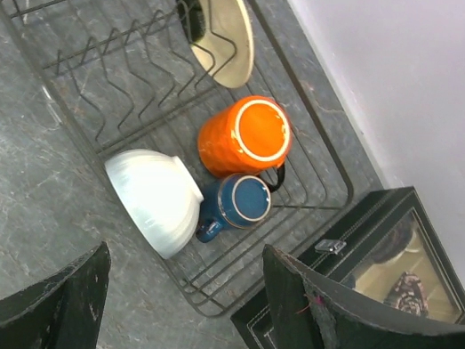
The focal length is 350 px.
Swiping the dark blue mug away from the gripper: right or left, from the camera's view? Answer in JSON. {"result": "right"}
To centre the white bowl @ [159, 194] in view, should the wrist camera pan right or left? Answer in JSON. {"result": "left"}
